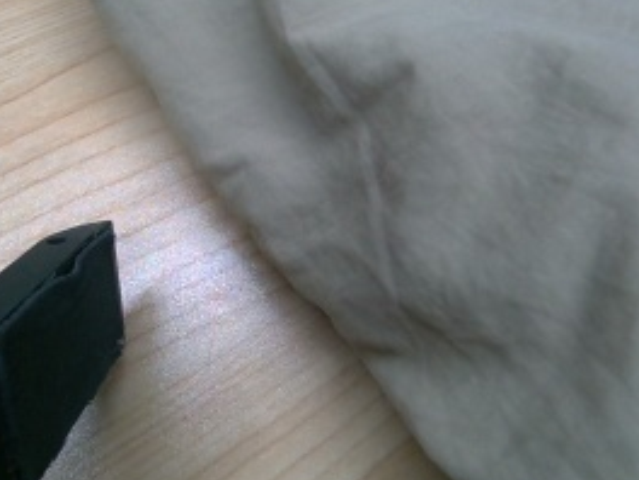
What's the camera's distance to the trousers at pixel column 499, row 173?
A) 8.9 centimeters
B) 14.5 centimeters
A
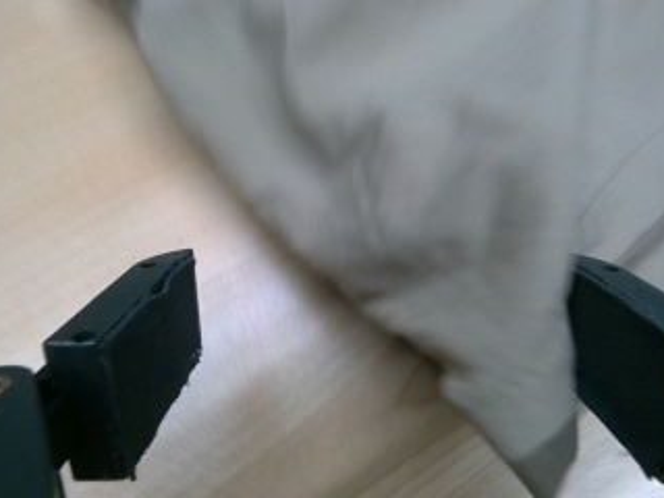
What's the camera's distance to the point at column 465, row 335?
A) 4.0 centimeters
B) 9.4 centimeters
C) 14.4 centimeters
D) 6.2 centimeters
B
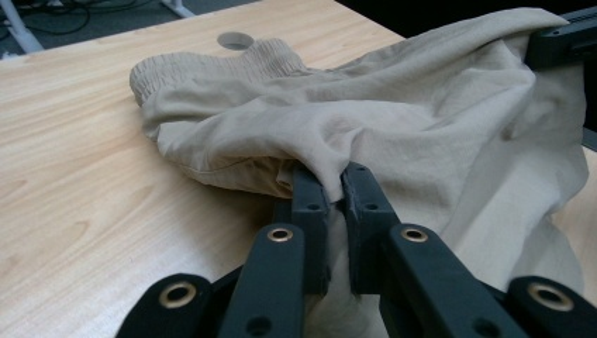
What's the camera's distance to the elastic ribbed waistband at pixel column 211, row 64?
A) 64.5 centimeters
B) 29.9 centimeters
B
